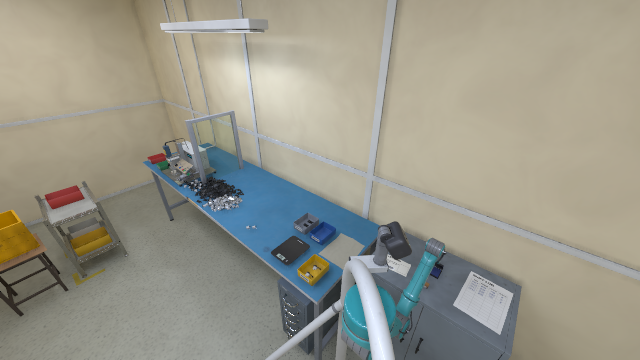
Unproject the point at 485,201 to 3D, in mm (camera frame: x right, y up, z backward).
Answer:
(898, -117, -1333)

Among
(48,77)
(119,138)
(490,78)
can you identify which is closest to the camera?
(490,78)

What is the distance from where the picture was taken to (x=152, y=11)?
293.1 cm

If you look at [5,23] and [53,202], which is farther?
[5,23]

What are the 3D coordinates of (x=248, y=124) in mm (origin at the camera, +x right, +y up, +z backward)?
(-736, 572, -2531)

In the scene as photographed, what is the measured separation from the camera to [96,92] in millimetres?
3168

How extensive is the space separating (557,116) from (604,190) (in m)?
0.361

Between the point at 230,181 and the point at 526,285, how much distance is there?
235.2cm

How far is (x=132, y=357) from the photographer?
1843 mm

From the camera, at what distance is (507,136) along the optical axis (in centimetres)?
116.0

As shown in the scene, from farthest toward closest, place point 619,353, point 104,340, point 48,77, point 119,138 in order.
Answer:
point 119,138
point 48,77
point 104,340
point 619,353

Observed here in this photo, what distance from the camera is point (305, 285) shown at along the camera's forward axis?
1.414 m

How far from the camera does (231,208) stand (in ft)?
6.687

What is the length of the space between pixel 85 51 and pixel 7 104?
97.0cm

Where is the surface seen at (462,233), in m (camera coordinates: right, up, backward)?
(0.863, -0.324, -1.488)

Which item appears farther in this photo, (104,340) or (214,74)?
(214,74)

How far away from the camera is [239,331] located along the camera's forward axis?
2010 millimetres

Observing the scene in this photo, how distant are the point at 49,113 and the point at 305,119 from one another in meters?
3.249

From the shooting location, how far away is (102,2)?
2.947 m

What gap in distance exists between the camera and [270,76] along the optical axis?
6.715 feet

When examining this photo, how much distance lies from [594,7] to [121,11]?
4393mm

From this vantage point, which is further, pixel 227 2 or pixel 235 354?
pixel 227 2

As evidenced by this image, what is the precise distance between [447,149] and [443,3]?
0.694m
